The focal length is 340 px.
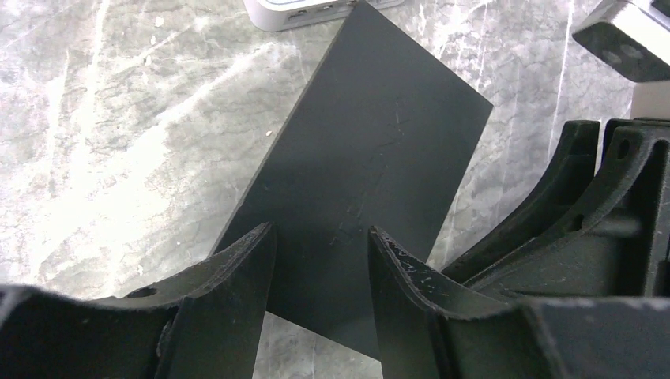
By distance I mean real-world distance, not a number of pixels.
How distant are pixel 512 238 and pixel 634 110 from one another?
84 millimetres

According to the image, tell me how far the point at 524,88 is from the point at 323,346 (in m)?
0.22

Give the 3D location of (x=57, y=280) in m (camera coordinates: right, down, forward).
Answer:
(-0.120, 0.039, 0.147)

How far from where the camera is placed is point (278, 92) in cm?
18.4

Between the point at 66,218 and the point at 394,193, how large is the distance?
15.2cm

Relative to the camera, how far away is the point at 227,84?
174 mm

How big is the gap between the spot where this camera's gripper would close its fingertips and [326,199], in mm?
20

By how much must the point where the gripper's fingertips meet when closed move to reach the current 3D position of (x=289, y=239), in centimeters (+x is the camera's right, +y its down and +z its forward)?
(-1.4, 0.5, 0.7)

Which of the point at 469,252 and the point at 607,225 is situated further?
the point at 469,252

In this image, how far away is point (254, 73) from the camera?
7.06 inches

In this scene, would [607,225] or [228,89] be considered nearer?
[607,225]

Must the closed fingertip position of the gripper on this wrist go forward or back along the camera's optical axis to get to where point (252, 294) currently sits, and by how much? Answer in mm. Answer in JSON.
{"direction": "back", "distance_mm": 40}

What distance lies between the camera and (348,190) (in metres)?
0.17

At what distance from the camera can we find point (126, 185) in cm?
15.7

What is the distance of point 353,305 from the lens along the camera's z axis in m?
0.17

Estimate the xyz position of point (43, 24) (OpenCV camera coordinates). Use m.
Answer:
(-0.128, -0.073, 0.149)

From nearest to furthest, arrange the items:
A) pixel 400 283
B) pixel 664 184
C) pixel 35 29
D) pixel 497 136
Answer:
pixel 400 283 < pixel 664 184 < pixel 35 29 < pixel 497 136

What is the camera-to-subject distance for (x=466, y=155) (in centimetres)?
19.4

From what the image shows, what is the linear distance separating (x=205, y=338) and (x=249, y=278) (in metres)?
0.03

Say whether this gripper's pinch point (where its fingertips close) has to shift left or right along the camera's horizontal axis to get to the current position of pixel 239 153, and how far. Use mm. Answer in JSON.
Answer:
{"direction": "left", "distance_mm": 42}

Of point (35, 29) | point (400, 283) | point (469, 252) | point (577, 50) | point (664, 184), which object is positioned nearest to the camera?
point (400, 283)

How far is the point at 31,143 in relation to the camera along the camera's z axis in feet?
0.48

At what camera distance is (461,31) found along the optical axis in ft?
0.75

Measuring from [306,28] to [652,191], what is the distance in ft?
0.57

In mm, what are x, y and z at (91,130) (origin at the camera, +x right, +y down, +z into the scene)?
(-110, -28, 153)

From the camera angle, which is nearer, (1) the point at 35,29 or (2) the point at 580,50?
(1) the point at 35,29

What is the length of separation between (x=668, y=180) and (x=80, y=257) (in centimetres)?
23.6
